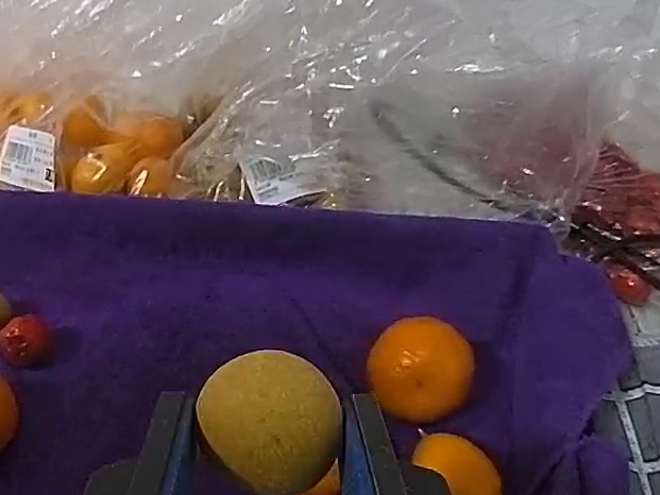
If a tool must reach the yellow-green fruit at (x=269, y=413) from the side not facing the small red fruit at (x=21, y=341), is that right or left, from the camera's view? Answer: Right.
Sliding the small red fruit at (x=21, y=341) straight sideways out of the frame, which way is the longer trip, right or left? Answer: Right.
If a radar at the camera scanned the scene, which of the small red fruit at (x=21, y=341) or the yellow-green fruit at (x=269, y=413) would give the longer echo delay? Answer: The small red fruit.
